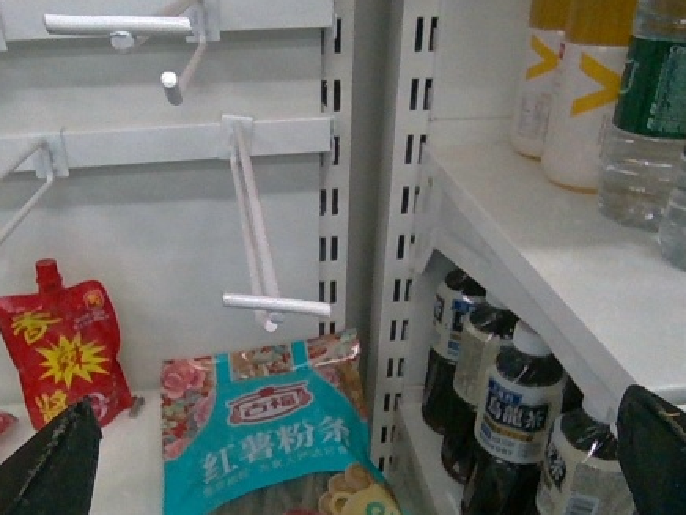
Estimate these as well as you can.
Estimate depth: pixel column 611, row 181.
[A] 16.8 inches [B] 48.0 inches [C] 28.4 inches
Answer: [A] 16.8 inches
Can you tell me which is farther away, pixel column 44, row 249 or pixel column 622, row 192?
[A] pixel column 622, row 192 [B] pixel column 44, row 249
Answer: [B] pixel column 44, row 249
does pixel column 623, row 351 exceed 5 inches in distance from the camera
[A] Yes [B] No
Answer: [A] Yes
